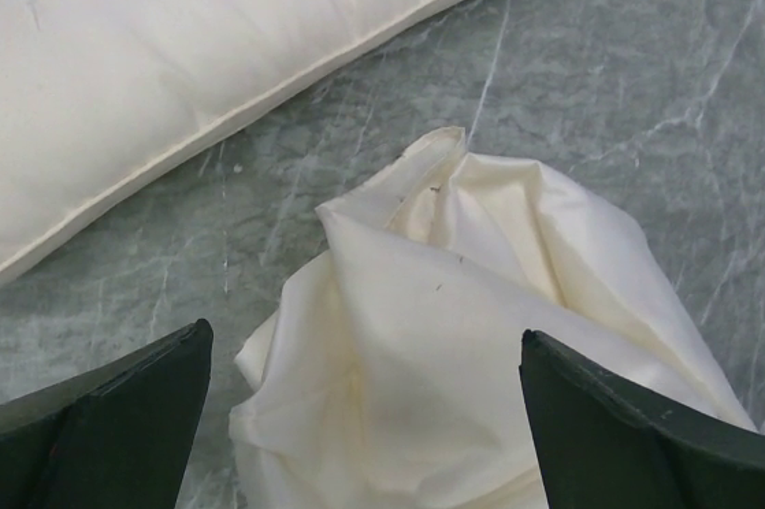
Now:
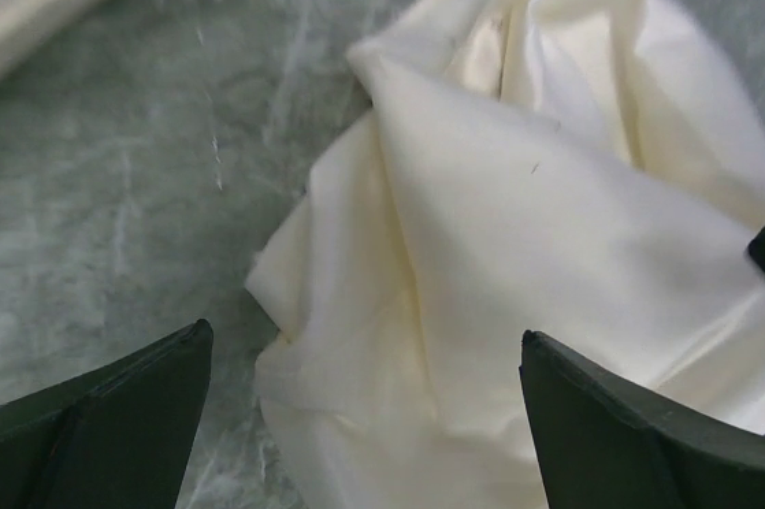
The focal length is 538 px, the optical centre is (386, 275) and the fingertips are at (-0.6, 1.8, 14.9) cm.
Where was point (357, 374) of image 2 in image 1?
[305, 428]
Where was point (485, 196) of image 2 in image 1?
[400, 304]
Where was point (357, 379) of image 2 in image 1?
[305, 432]
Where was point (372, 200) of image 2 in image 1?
[331, 307]
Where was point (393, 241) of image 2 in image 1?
[343, 336]
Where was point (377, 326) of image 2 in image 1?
[325, 397]
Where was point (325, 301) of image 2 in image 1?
[280, 370]
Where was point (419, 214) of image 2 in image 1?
[354, 315]
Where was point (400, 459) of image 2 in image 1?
[336, 503]
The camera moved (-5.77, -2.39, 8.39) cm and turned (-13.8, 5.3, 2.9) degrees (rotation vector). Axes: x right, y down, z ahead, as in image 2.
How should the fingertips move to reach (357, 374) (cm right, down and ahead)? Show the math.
Match in image 1: (305, 428)
Lens distortion: small
Corrected for the turn = (305, 428) rotated by (13.8, -5.3, -2.9) degrees = (262, 301)
Parallax in x = 262 - 357 = -95 px
Pixels from centre = 262 - 386 = -124 px
Depth = (focal length * move right - pixels from centre * move ahead) / parallax = (538 * (-5.77) - (-124) * 8.39) / (-95) = (-3104.26 - (-1040.36)) / (-95) = -2063.9 / (-95) = 21.7 cm
Right of the camera = (x - centre x) * depth / focal length = (357 - 386) * 21.7 / 538 = -1.2 cm
Down from the camera = (y - centre y) * depth / focal length = (374 - 275) * 21.7 / 538 = 4.0 cm
Offset = (right, down, depth) - fingertips = (-1.2, 4.0, 21.7) - (-0.6, 1.8, 14.9) = (-0.6, 2.2, 6.8) cm
Would the fingertips close on that exact spot? no
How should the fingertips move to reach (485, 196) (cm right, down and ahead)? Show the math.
Match in image 1: (400, 304)
Lens distortion: small
Corrected for the turn = (400, 304) rotated by (13.8, -5.3, -2.9) degrees = (348, 174)
Parallax in x = 348 - 485 = -137 px
Pixels from centre = 348 - 386 = -38 px
Depth = (focal length * move right - pixels from centre * move ahead) / parallax = (538 * (-5.77) - (-38) * 8.39) / (-137) = (-3104.26 - (-318.82)) / (-137) = -2785.44 / (-137) = 20.3 cm
Right of the camera = (x - centre x) * depth / focal length = (485 - 386) * 20.3 / 538 = 3.7 cm
Down from the camera = (y - centre y) * depth / focal length = (196 - 275) * 20.3 / 538 = -3.0 cm
Offset = (right, down, depth) - fingertips = (3.7, -3.0, 20.3) - (-0.6, 1.8, 14.9) = (4.3, -4.8, 5.4) cm
Would the fingertips close on that exact spot? no
